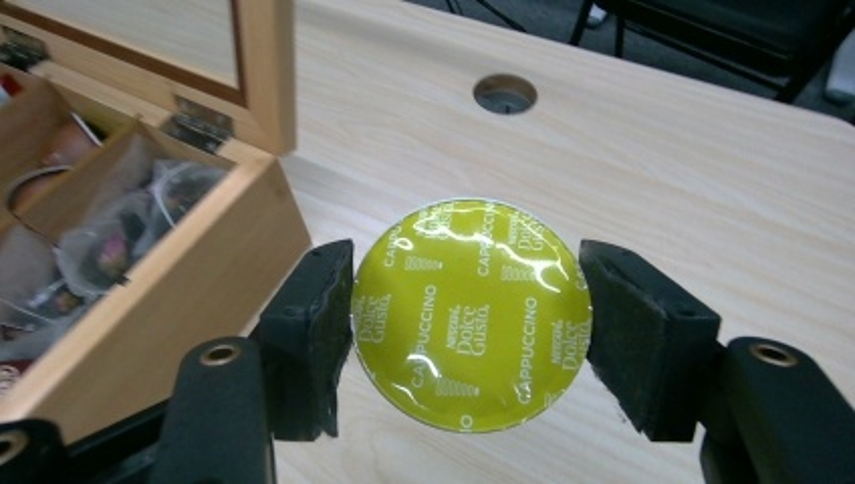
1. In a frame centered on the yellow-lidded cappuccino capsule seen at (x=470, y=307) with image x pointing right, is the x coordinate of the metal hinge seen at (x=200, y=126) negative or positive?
negative
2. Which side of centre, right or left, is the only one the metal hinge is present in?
left
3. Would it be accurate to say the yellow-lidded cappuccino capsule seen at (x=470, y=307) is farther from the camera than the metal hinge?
no
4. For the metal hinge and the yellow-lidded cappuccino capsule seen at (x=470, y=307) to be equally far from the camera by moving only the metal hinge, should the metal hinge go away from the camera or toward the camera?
toward the camera
